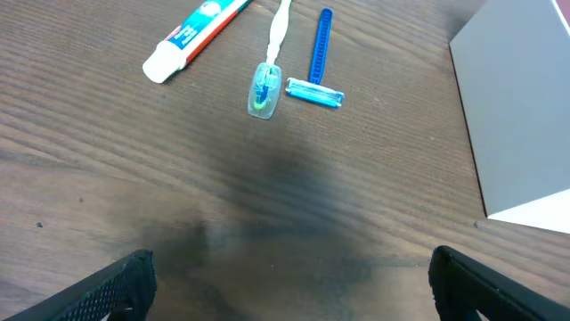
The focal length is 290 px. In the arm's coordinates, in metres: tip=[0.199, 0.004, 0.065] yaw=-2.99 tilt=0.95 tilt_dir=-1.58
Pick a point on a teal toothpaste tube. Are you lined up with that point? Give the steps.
Teal toothpaste tube: at (189, 38)
Where the gripper would land if it went straight down: (253, 282)
Error right in the image ≈ -0.059 m
Error up in the image ≈ 0.160 m
Image right, in the arm's axes = (cos(yaw), sin(yaw)) = (cos(-2.99), sin(-2.99)) = (-0.989, -0.151)
Image up, in the arm's axes = (-sin(yaw), cos(yaw)) = (0.151, -0.989)
Move = error right × image right + error up × image up = -0.059 × (-0.989, -0.151) + 0.160 × (0.151, -0.989) = (0.083, -0.149) m
New position = tip + move = (0.199, 0.004) + (0.083, -0.149) = (0.282, -0.145) m
Length of the move = √(0.083² + (-0.149)²) = 0.171 m
Lined up (within 0.02 m)? 0.171 ≥ 0.02, so no
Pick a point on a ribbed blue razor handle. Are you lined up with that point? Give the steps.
Ribbed blue razor handle: at (325, 21)
Where the gripper would land if it went straight down: (253, 282)
Error right in the image ≈ 0.051 m
Error up in the image ≈ 0.220 m
Image right, in the arm's axes = (cos(yaw), sin(yaw)) = (cos(-2.99), sin(-2.99)) = (-0.989, -0.151)
Image up, in the arm's axes = (-sin(yaw), cos(yaw)) = (0.151, -0.989)
Move = error right × image right + error up × image up = 0.051 × (-0.989, -0.151) + 0.220 × (0.151, -0.989) = (-0.017, -0.225) m
New position = tip + move = (0.199, 0.004) + (-0.017, -0.225) = (0.182, -0.221) m
Length of the move = √((-0.017)² + (-0.225)²) = 0.226 m
Lined up (within 0.02 m)? 0.226 ≥ 0.02, so no
